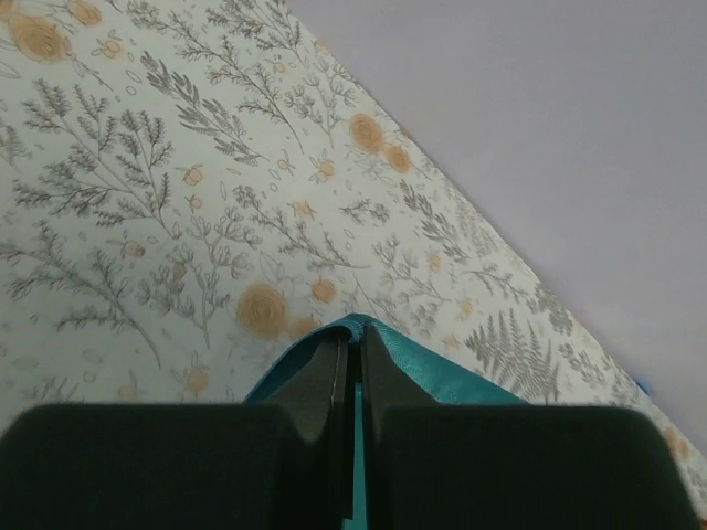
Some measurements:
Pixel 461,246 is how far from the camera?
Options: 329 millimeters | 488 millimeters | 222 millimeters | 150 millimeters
488 millimeters
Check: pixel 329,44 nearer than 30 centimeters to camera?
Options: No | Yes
No
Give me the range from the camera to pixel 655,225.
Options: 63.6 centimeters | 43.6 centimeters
43.6 centimeters
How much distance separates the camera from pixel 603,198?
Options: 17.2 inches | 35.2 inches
17.2 inches
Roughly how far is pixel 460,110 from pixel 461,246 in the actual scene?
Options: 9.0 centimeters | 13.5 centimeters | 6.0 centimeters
13.5 centimeters
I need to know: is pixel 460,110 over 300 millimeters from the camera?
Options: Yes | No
Yes
